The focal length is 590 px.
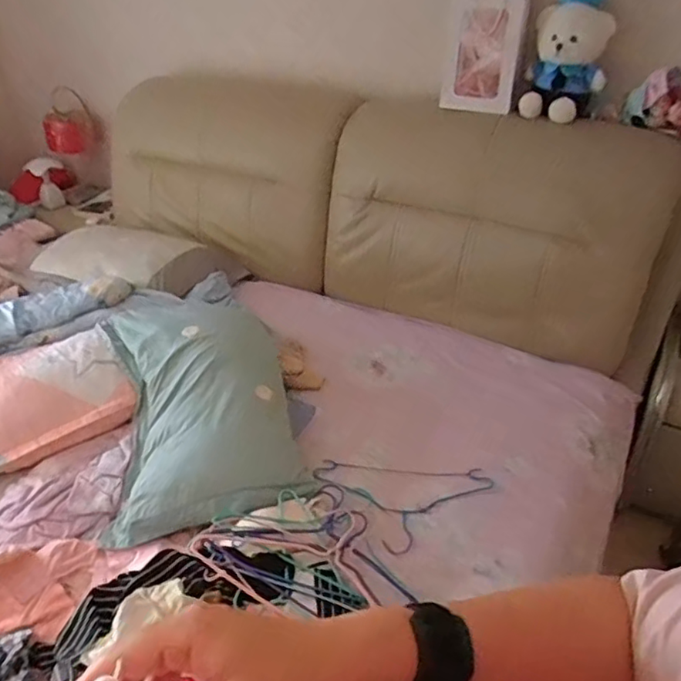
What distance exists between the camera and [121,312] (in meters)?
1.548

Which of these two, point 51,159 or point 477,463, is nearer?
point 477,463

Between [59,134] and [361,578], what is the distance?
2.352 metres

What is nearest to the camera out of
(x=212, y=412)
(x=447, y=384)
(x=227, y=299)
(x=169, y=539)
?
(x=169, y=539)

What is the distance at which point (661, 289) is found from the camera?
5.311ft

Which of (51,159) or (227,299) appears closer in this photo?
(227,299)

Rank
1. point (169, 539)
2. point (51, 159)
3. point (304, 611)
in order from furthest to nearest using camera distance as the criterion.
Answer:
point (51, 159) > point (169, 539) > point (304, 611)

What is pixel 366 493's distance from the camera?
124.7cm

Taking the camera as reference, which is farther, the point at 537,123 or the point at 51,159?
the point at 51,159

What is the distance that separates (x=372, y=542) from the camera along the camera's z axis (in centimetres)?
111.8

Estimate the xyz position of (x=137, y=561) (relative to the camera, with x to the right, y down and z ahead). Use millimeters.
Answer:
(-364, 398, 1062)

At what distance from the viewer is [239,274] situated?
6.481 ft

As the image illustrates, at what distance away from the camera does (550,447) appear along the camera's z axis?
1.358 metres

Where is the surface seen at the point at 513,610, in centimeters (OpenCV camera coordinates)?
(11.1, 17.3, 38.1)

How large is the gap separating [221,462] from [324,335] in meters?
0.602

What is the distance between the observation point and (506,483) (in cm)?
126.9

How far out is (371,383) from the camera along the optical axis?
1.569 meters

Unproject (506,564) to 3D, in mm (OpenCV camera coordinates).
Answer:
(318, 430, 1137)

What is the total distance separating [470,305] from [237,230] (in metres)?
0.812

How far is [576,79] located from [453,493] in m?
1.096

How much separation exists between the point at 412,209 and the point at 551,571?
0.978 meters

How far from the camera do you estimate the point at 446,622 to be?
1.154ft

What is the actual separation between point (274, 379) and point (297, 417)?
12.1 centimetres
